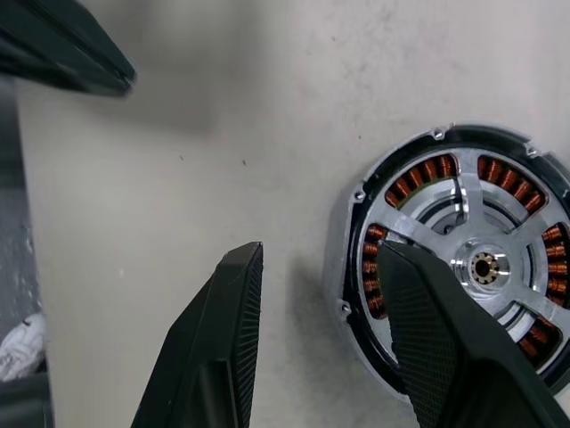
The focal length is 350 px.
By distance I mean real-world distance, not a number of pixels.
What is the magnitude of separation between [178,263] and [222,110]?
0.062 meters

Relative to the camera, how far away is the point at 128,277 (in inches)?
5.11

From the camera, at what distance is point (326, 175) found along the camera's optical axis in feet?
0.465

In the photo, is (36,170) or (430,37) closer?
(36,170)

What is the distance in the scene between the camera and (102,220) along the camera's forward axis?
0.131 m

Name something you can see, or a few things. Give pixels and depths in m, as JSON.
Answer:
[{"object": "motor housing", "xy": [427, 170], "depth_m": 0.123}, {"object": "spoked rotor", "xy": [483, 266], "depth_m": 0.121}]

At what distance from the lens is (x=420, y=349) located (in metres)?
0.072

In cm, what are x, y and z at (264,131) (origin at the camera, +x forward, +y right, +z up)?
(14.1, -0.7, 3.3)

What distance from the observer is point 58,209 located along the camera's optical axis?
0.424 ft

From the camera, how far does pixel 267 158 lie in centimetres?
14.0

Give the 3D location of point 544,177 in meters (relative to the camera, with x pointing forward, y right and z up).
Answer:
(0.123, 0.093, 0.013)

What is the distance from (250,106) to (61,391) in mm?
125

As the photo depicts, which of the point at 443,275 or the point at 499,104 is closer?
the point at 443,275

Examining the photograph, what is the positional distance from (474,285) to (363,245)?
1.56 inches

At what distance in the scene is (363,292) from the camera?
4.63 inches

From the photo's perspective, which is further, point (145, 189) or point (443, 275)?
point (145, 189)

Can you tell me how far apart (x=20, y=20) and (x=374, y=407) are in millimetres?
163

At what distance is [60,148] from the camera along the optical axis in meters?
0.131
